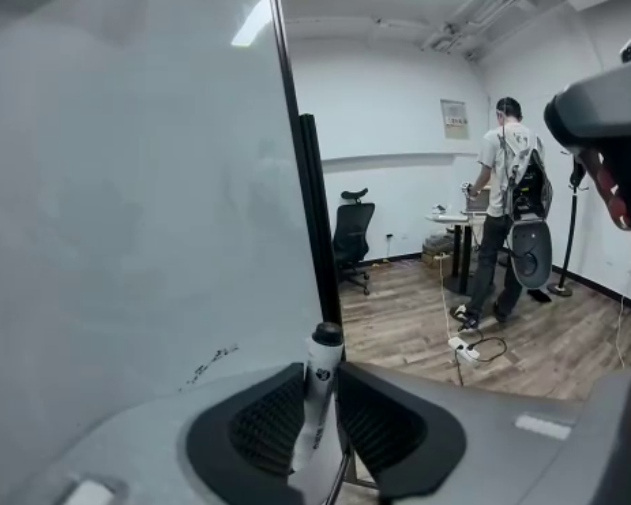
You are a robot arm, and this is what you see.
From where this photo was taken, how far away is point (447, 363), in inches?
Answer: Around 45.0 in.
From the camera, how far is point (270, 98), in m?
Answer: About 0.174 m.
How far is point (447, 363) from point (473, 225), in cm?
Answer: Around 123.0 cm.
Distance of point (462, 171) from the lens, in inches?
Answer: Maybe 99.6 in.
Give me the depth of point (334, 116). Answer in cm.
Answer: About 228.3 cm.
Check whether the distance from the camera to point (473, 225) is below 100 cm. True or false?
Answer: false
